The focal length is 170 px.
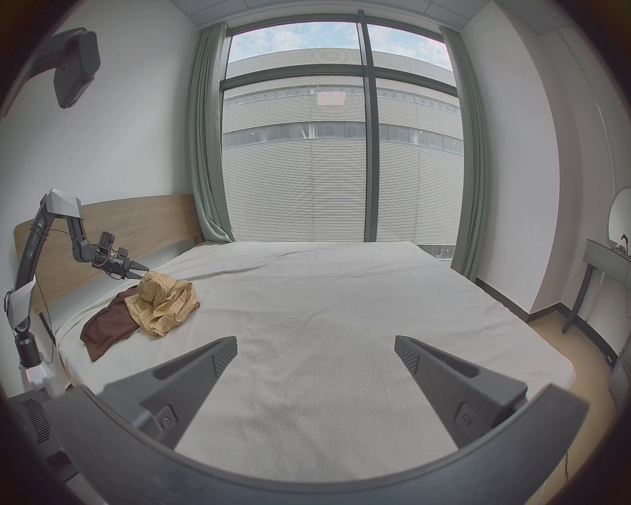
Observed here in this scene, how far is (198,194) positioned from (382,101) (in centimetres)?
182.2

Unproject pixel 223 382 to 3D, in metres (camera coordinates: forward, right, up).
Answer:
(0.298, -0.205, -0.290)

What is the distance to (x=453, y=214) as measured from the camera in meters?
1.35

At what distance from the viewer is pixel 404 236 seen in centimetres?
145.1

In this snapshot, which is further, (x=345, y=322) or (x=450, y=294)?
(x=450, y=294)

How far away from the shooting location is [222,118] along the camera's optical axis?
124.5 centimetres

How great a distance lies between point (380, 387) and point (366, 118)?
1.76m

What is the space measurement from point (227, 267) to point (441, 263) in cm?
131.0

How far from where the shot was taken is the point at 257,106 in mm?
1227

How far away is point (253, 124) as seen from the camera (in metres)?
1.28

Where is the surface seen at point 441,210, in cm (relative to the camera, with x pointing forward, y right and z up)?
(135.5, 120.3, 40.5)

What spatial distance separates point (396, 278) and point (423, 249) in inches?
38.50

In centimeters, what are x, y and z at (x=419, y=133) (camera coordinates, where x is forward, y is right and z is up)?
(118.3, 93.9, 107.5)

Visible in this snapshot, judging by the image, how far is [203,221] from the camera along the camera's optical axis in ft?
4.41

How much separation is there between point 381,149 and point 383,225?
660 mm

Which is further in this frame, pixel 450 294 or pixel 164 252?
pixel 164 252

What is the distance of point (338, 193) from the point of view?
146.6 cm

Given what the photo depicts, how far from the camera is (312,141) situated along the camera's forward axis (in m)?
1.33

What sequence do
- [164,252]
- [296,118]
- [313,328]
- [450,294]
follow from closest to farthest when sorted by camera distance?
[313,328] < [450,294] < [164,252] < [296,118]

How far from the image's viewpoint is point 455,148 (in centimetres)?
117.6

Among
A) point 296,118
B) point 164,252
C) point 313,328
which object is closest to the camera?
point 313,328

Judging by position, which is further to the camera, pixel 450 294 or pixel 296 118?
pixel 296 118

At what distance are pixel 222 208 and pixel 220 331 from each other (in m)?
1.26
